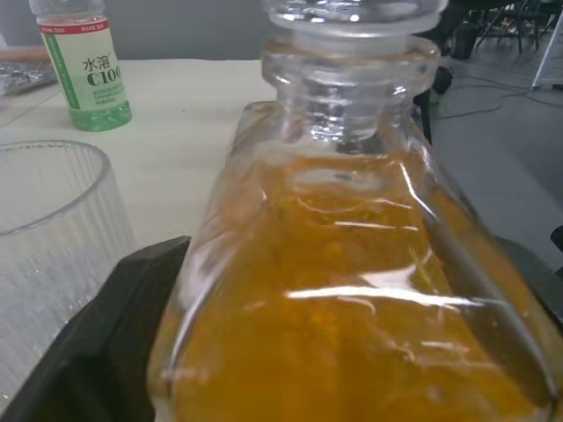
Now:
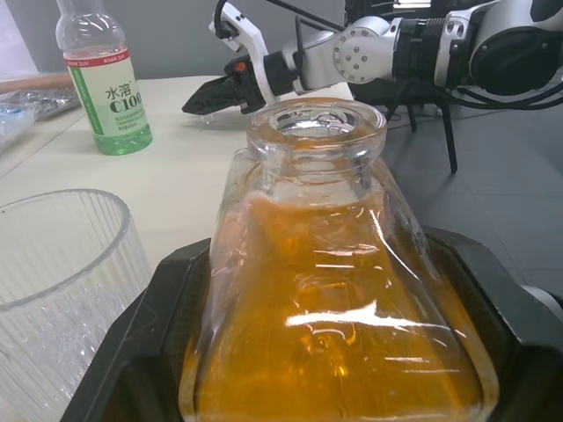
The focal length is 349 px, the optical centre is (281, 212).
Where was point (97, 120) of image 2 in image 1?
[73, 93]
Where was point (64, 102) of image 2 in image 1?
[37, 77]
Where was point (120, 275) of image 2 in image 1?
[98, 223]
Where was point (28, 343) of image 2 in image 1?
out of view
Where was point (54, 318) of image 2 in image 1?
[24, 263]
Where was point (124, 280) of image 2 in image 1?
[102, 230]
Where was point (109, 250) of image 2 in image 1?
[86, 192]
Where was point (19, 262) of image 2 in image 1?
out of view
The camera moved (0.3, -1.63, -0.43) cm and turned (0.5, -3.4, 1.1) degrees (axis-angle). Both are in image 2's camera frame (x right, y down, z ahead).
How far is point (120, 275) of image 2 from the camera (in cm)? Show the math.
Same point in image 1: (98, 223)
Lens distortion: small
Corrected for the turn = (98, 223) rotated by (-0.5, 3.4, -1.1) degrees = (124, 229)
Disparity in y = 229 - 275 = -46 px
Pixels from centre = 229 - 212 = 17 px
Depth = (focal length * move down - pixels from centre * move ahead) / disparity = (349 * (-1.63) - 17 * (-0.43)) / (-46) = (-568.87 - (-7.31)) / (-46) = -561.56 / (-46) = 12.2 cm
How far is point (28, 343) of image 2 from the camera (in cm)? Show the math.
Same point in image 1: out of view, so can't triangulate
Depth ≈ 10.9 cm
